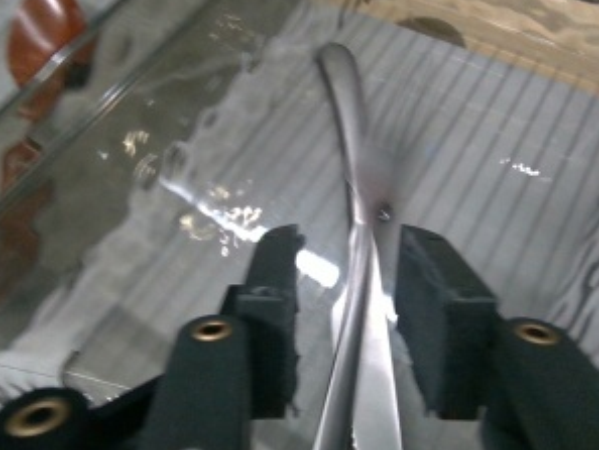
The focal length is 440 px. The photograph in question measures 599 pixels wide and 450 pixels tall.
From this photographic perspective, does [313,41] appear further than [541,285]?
Yes

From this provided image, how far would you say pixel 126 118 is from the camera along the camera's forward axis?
0.220 meters

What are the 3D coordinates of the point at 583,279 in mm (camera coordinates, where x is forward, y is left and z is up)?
(151, -99, -19)

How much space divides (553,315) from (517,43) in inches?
5.46

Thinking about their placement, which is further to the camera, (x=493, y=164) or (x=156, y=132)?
(x=156, y=132)

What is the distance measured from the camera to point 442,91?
0.708 ft

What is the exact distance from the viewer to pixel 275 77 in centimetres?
22.7

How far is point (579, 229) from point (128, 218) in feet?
0.637

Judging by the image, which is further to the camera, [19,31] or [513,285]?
[19,31]

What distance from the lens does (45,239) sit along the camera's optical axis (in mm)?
168

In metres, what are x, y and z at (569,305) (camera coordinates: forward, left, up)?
(0.150, -0.094, -0.028)

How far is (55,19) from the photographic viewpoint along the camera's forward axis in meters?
0.231

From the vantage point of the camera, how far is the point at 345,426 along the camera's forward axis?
154 mm

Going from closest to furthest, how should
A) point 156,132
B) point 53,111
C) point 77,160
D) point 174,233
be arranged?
point 53,111, point 77,160, point 174,233, point 156,132

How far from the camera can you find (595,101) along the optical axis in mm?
205

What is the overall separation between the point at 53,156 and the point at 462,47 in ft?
0.651

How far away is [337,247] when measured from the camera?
186 mm

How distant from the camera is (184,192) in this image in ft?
0.662

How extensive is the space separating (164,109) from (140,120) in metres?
0.013

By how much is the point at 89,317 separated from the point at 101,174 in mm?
62

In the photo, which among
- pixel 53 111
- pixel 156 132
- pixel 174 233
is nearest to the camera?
pixel 53 111

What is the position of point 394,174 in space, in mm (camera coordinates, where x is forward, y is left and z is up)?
(198, -43, 23)

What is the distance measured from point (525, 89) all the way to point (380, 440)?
174 mm
